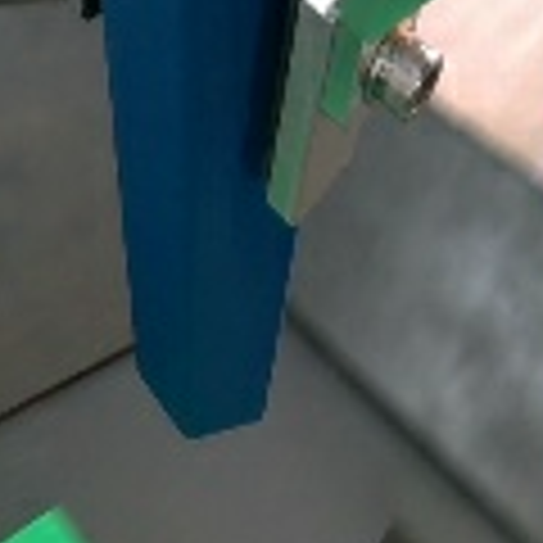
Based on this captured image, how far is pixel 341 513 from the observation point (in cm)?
53.1

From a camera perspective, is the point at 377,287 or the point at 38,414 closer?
the point at 38,414

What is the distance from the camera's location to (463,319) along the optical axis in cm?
63.2

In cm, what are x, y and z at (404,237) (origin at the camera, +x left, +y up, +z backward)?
(-11.6, 2.4, -66.0)

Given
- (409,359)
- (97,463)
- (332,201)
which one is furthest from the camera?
(332,201)

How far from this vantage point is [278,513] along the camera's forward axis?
1.661 feet

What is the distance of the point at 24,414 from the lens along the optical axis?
47.0 centimetres

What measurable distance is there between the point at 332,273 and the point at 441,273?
92 mm

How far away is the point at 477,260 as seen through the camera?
64.6 centimetres

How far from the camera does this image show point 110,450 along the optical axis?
0.48m

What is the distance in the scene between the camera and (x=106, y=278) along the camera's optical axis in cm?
53.0

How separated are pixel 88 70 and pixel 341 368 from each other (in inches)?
11.46

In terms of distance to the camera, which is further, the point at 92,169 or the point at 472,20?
the point at 472,20

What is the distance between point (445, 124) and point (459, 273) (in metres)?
0.11

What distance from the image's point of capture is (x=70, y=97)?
1.683ft

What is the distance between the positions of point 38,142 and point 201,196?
1.238ft

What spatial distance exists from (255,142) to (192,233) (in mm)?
21

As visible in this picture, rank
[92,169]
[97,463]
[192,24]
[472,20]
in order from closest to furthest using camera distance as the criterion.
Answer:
[192,24] → [97,463] → [92,169] → [472,20]

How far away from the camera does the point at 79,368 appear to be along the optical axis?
0.51 m

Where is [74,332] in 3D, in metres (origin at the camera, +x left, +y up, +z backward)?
(0.143, -0.034, -0.503)

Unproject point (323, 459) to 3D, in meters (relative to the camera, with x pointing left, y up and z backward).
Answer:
(-0.038, -0.107, -0.562)

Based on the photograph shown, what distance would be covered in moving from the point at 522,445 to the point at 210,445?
0.25 m
